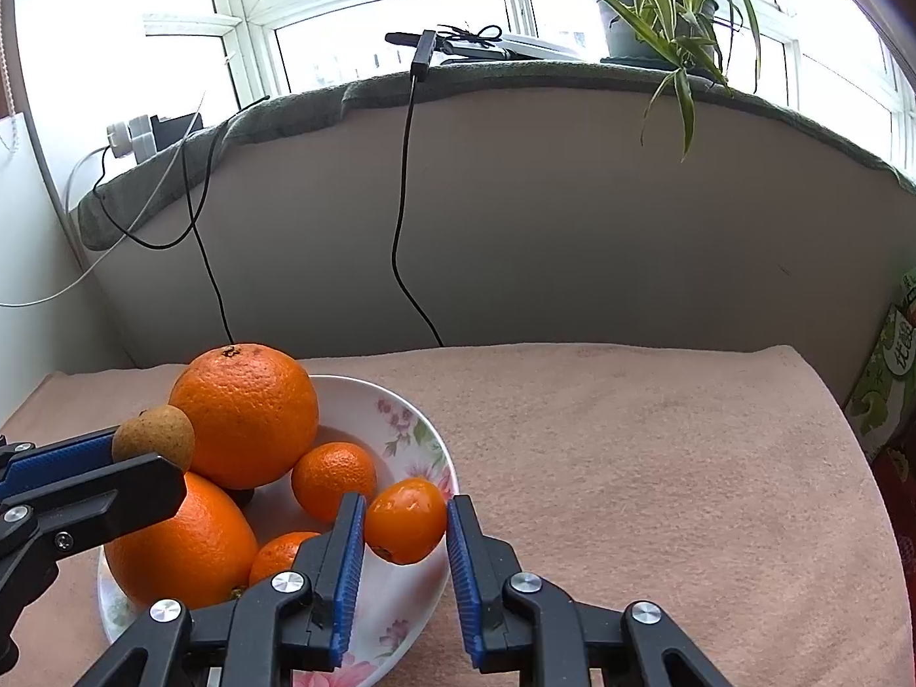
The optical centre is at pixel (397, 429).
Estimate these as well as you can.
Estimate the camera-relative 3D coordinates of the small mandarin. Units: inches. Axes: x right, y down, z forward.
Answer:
(0.0, 1.3, 4.4)
